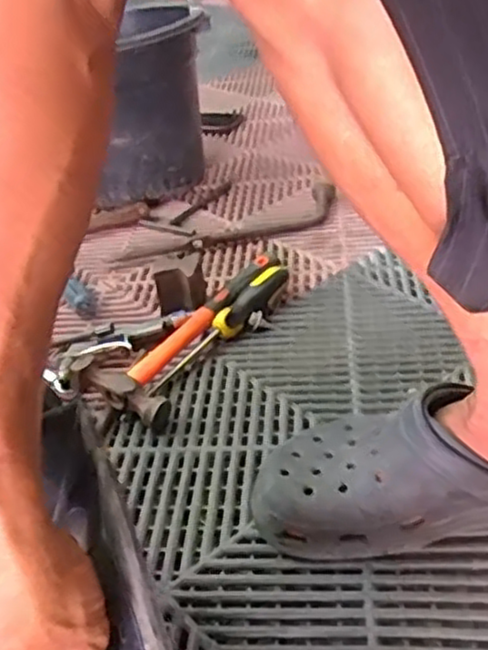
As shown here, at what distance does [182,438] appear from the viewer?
2.032ft

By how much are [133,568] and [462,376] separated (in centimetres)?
40.1

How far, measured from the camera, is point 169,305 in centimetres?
76.7

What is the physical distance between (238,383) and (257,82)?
106.2 cm

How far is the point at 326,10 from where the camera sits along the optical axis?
28.6 centimetres

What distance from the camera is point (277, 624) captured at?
1.518ft

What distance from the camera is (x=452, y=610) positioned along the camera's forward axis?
18.05 inches

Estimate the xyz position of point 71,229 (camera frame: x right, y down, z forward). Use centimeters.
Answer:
(-7.5, -4.1, 30.5)

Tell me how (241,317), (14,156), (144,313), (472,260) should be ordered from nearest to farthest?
(14,156) < (472,260) < (241,317) < (144,313)

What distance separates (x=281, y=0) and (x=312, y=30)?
0.057ft

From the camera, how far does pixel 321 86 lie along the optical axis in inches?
12.78

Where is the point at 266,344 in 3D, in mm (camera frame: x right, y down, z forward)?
(22, 20, 721)

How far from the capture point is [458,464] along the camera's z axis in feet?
1.49

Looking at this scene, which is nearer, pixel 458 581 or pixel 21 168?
pixel 21 168

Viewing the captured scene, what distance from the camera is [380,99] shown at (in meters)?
0.30

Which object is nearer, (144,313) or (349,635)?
(349,635)

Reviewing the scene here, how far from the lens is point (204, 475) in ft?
1.91

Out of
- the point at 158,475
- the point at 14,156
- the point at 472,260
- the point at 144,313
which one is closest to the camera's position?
the point at 14,156

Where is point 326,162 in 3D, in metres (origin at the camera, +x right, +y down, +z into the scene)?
(0.042, -0.082, 0.363)

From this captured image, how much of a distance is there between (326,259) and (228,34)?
2.896 ft

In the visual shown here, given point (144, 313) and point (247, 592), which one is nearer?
point (247, 592)

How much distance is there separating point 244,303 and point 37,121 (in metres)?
0.47

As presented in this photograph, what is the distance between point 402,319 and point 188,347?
21.7cm
